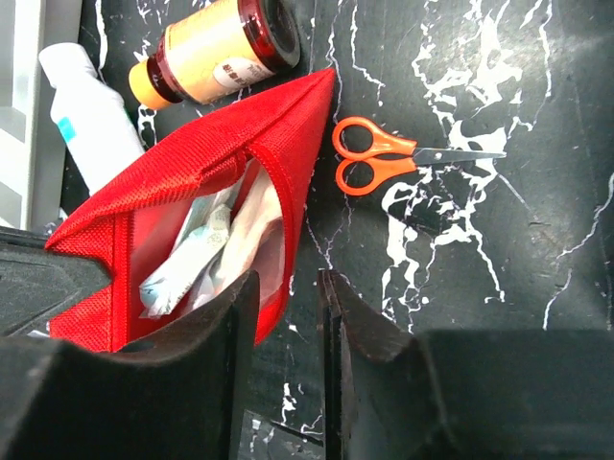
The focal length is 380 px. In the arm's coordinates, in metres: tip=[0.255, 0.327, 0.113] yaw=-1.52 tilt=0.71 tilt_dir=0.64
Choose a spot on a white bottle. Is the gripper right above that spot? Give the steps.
White bottle: at (90, 117)
Where the gripper would land: (357, 218)
Error right in the picture ≈ -0.168 m
Error up in the picture ≈ 0.059 m
Picture right, in the arm's axes = (cos(yaw), sin(yaw)) = (cos(-1.52), sin(-1.52)) = (0.051, -0.999)
Picture up, in the arm's axes = (-sin(yaw), cos(yaw)) = (0.999, 0.051)
Move = error right · picture right + error up · picture up = -0.168 · (0.051, -0.999) + 0.059 · (0.999, 0.051) = (0.050, 0.171) m
New position = tip + move = (0.255, 0.327) + (0.050, 0.171) = (0.305, 0.498) m
Length of the move = √(0.050² + 0.171²) = 0.178 m
Lined up (within 0.02 m)? 0.178 ≥ 0.02, so no
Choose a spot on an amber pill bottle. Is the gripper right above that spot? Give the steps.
Amber pill bottle: at (233, 43)
Where the gripper would land: (357, 218)
Error right in the picture ≈ -0.054 m
Error up in the picture ≈ 0.094 m
Picture right, in the arm's axes = (cos(yaw), sin(yaw)) = (cos(-1.52), sin(-1.52)) = (0.051, -0.999)
Picture up, in the arm's axes = (-sin(yaw), cos(yaw)) = (0.999, 0.051)
Move = error right · picture right + error up · picture up = -0.054 · (0.051, -0.999) + 0.094 · (0.999, 0.051) = (0.091, 0.059) m
New position = tip + move = (0.255, 0.327) + (0.091, 0.059) = (0.346, 0.386) m
Length of the move = √(0.091² + 0.059²) = 0.108 m
Lined up (within 0.02 m)? 0.108 ≥ 0.02, so no
